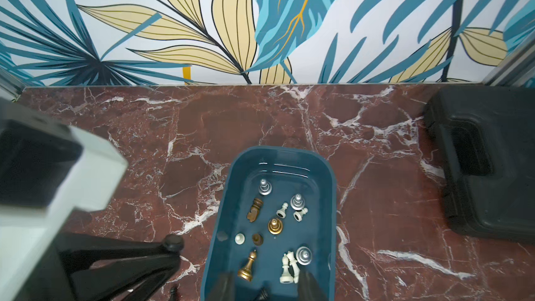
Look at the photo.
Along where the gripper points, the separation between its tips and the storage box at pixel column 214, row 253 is 144 millimetres.
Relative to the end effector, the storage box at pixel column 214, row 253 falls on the left.
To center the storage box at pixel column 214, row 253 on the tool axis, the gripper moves 71 millimetres to the left and 147 millimetres down.
